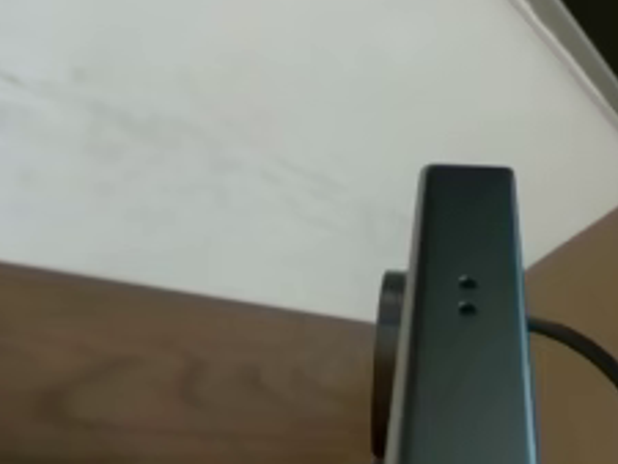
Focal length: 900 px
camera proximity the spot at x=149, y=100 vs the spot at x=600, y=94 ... spot at x=149, y=100
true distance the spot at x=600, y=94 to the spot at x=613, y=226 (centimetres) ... 30.7
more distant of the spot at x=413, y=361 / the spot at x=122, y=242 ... spot at x=122, y=242
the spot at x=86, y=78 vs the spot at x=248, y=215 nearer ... spot at x=86, y=78
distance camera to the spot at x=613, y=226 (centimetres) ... 107.1
